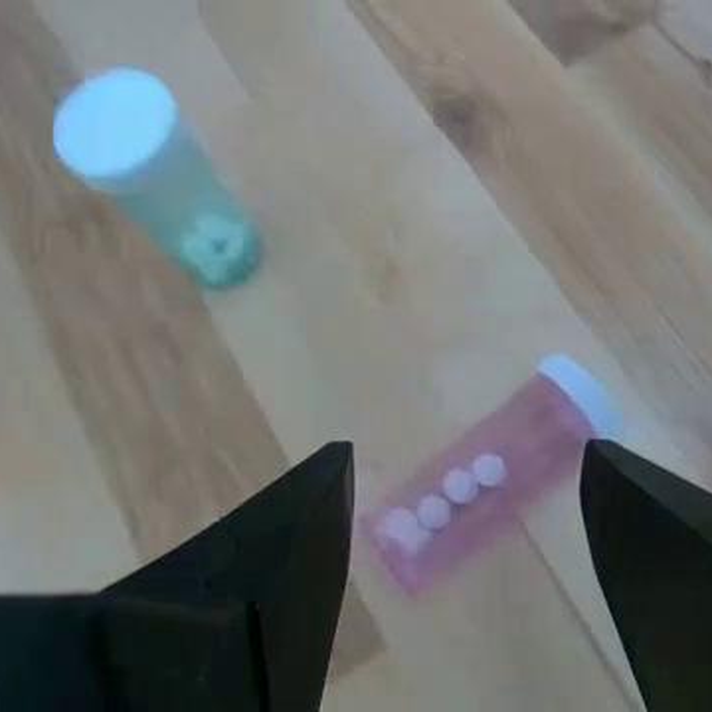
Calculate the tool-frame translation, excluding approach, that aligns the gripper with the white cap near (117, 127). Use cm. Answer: left: 7.1, up: 5.4
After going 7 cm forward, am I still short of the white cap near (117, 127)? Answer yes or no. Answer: no
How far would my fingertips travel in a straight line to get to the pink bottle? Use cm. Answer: 5.4
